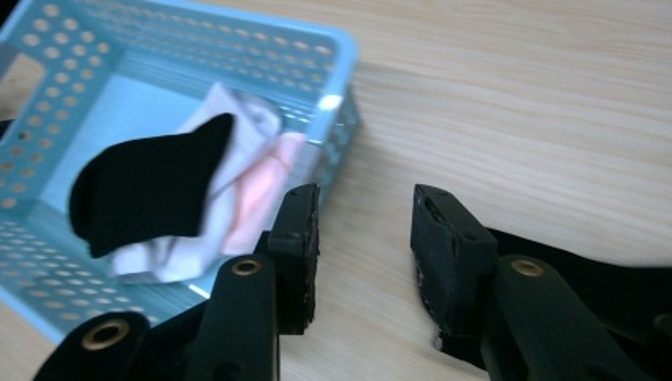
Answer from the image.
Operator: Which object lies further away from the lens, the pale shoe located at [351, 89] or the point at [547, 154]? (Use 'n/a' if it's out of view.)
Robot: n/a
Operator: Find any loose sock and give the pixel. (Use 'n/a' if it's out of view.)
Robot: [609, 289]
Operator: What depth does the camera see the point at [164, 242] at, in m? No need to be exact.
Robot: Looks like 0.25m.
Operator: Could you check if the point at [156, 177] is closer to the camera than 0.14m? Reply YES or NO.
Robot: NO.
